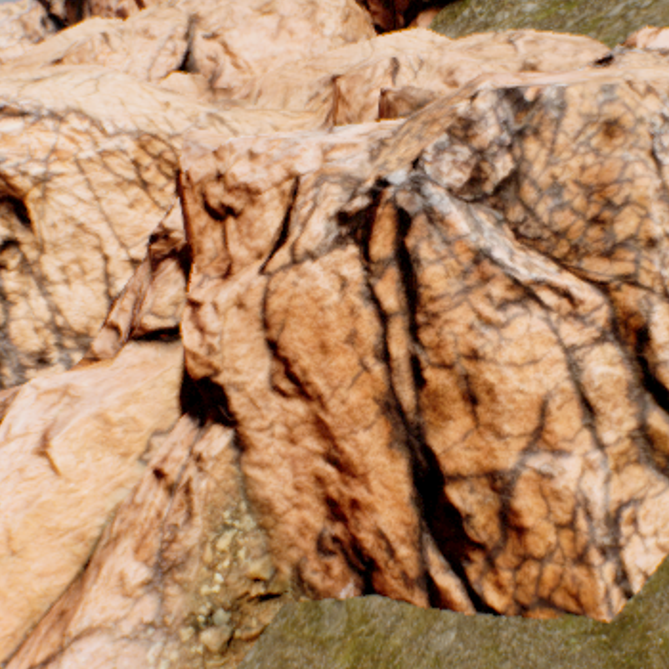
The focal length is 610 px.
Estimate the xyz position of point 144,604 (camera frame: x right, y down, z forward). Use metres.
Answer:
(-3.47, 5.14, 13.02)

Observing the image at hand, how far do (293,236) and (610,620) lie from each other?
30.6 ft

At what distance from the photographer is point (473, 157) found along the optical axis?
1154cm

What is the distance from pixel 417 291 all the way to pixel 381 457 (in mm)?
3280

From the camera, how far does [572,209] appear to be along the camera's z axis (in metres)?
10.5

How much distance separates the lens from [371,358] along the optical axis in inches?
459

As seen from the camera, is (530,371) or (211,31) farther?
(211,31)

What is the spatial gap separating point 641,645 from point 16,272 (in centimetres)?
2569

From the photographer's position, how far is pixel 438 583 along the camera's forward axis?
1145 centimetres

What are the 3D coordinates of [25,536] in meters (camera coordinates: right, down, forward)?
(-6.62, 4.40, 15.42)

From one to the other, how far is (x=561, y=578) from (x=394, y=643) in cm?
341

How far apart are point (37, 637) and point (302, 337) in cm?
828

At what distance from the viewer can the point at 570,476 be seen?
9.66 m

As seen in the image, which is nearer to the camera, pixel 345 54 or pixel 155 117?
pixel 155 117

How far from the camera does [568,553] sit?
981 centimetres

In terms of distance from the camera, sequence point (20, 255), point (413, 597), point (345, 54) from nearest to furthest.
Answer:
point (413, 597) → point (20, 255) → point (345, 54)

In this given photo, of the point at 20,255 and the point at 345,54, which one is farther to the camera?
the point at 345,54

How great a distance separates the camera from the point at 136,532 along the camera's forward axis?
1398 cm

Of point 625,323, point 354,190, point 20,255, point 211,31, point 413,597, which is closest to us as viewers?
point 625,323

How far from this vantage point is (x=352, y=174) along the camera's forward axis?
12.9 meters

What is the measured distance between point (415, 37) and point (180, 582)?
3132 centimetres

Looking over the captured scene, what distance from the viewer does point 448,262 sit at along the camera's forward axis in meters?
10.6

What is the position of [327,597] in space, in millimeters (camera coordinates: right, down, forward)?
(-3, 5371, 13241)
